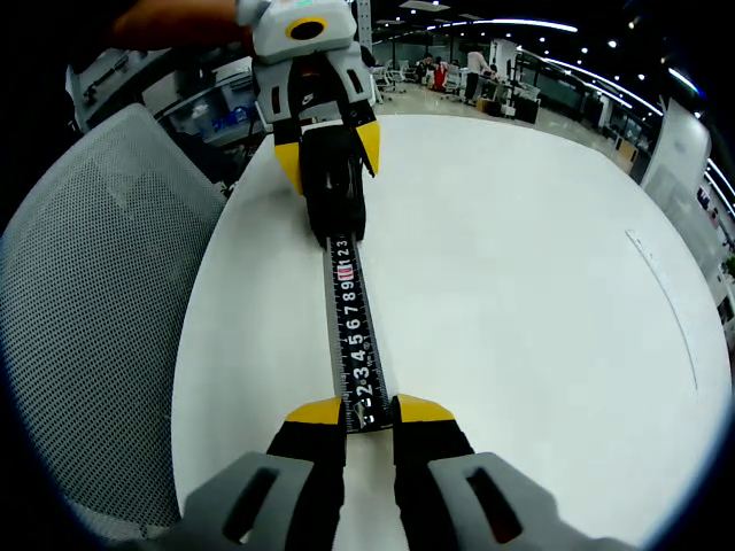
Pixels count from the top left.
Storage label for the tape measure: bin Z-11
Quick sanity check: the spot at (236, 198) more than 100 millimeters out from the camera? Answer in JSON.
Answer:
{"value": true}
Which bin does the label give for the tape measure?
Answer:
Bin Z-11
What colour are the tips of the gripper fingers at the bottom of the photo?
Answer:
Yellow
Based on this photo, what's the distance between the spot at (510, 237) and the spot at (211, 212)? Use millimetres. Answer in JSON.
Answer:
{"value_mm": 348}
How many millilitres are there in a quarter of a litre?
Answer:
250 millilitres
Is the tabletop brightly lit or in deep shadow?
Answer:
The tabletop is brightly lit.
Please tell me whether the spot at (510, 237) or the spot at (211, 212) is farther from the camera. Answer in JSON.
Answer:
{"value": "spot at (211, 212)"}
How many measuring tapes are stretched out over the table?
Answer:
There is one measuring tape.
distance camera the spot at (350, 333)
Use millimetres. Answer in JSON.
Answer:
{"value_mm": 137}
